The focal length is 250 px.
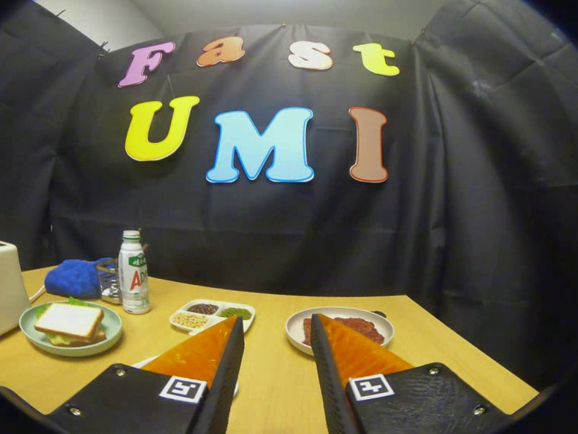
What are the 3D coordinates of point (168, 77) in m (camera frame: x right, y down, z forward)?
(-0.520, -0.710, 0.834)

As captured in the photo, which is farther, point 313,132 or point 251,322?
point 313,132

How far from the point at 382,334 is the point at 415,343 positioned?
0.07 metres

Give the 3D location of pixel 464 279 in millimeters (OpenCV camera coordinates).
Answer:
(611, 244, 680)

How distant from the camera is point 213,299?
58.3 centimetres

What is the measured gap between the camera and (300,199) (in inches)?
30.43

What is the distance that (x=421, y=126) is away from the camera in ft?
2.47

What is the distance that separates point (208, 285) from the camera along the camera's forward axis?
0.77 metres

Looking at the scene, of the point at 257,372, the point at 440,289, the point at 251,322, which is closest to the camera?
the point at 257,372

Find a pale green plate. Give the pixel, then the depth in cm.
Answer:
(112, 335), 28.7 cm

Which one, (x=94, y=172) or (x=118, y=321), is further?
(x=94, y=172)

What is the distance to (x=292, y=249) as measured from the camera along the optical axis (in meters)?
0.77

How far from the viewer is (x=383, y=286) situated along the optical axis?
0.77 metres

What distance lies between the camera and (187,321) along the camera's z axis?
1.349 ft

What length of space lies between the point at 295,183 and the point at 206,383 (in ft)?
2.41

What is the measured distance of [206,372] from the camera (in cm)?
7.6

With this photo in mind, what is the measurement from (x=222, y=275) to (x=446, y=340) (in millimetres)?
671

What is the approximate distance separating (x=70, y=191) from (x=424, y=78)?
163.6 cm
